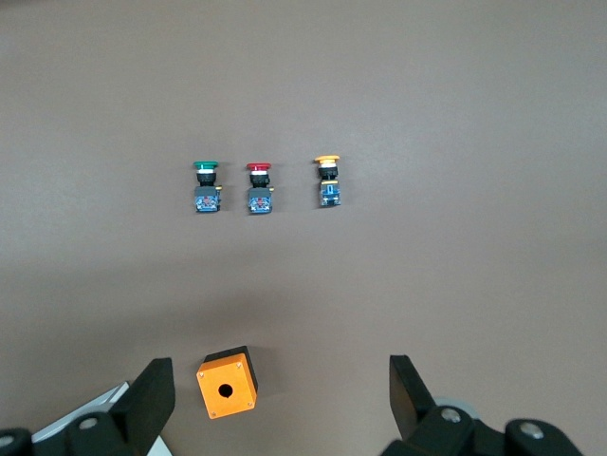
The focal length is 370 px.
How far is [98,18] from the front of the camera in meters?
0.558

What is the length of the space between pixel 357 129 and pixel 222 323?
0.387m

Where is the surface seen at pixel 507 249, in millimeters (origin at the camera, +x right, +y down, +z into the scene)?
(339, 33, 611)

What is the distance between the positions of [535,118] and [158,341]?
2.364ft

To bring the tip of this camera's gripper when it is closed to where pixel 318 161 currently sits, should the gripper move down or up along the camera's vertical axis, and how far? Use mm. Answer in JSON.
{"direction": "up", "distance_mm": 168}

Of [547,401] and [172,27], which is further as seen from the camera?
[547,401]

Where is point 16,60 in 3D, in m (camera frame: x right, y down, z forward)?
(-0.446, -0.261, 0.562)

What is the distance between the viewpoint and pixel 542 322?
0.626m

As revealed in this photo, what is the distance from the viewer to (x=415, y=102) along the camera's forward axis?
1.913 ft

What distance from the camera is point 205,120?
0.578 meters

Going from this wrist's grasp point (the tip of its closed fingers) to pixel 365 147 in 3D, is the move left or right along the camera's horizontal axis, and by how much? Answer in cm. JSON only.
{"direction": "right", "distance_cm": 10.7}

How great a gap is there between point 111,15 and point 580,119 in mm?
762

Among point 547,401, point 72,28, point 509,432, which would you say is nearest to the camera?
point 509,432

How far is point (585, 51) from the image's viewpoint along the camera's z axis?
0.581m

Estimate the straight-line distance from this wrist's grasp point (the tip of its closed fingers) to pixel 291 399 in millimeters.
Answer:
521

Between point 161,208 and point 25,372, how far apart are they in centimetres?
36.4

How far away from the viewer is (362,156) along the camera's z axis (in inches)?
23.23

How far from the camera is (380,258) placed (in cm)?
60.8

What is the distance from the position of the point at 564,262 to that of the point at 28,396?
934mm

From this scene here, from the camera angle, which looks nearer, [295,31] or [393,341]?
[295,31]

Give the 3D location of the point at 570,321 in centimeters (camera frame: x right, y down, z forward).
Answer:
(45.7, 15.9, 62.7)

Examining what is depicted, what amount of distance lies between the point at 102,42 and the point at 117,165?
18.9 centimetres

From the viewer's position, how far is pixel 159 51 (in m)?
0.566

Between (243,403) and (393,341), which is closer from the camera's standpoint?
(243,403)

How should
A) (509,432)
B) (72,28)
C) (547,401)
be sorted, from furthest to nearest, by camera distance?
(547,401) > (72,28) > (509,432)

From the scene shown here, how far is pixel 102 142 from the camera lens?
578mm

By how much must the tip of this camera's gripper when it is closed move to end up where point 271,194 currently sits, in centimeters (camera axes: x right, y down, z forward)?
(-4.4, -11.6, 42.9)
